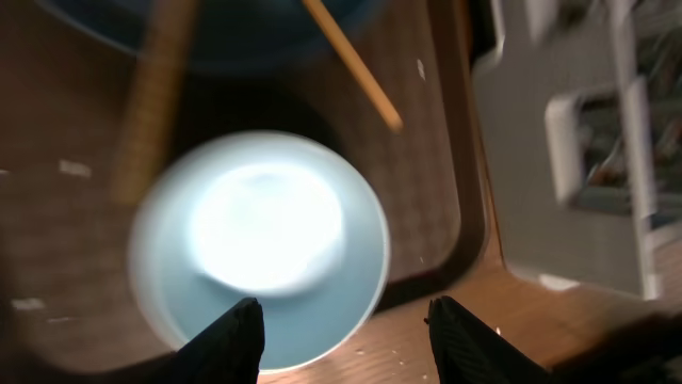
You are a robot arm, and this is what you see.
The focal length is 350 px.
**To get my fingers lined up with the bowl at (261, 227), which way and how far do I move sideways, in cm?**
left: 4.9

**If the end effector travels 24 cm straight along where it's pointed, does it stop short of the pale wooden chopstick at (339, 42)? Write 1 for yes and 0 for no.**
0

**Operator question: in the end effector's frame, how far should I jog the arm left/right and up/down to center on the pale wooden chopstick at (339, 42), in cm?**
left: 0.1; up: 6.4

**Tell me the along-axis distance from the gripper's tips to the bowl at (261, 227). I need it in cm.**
10.9

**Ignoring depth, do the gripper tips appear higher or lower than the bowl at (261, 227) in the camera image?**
lower

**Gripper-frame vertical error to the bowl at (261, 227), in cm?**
down: 4.0

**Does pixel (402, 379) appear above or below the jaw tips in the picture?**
below

